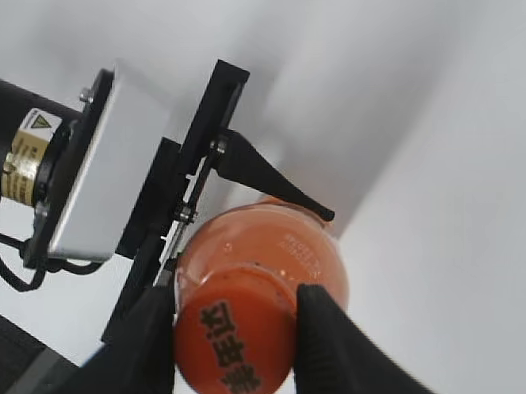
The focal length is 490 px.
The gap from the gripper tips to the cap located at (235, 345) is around 1.0 centimetres.
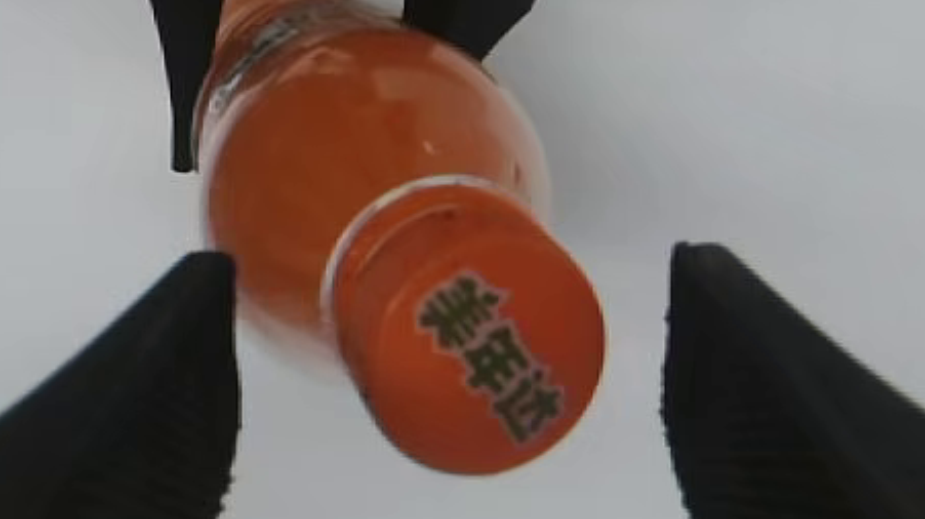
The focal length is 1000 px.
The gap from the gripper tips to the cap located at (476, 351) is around 0.7 centimetres.
